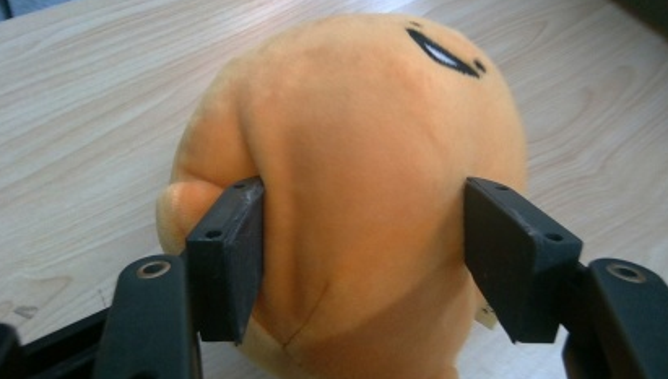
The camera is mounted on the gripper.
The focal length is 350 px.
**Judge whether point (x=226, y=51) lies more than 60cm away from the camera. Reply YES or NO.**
NO.

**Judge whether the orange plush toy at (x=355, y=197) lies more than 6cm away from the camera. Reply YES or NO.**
YES.

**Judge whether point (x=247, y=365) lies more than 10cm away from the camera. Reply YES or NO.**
YES.

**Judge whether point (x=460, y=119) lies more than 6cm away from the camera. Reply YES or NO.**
YES.

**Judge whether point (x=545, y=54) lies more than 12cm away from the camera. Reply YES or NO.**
YES.

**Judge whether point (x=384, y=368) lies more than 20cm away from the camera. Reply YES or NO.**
NO.

